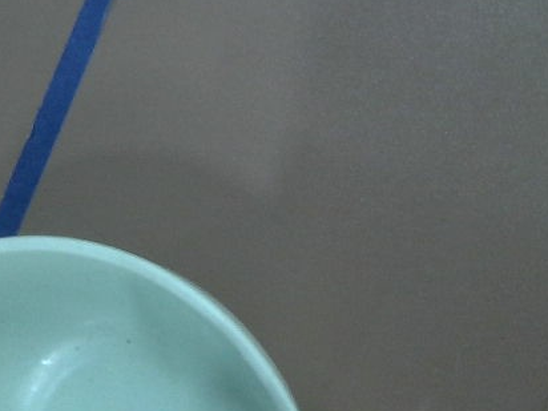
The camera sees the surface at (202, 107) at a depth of 18.8 centimetres.
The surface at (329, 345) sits 18.4 centimetres from the camera.
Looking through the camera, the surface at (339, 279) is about 18.3 centimetres away.
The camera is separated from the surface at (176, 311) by 17.4 centimetres.
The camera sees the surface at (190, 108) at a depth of 18.8 centimetres.
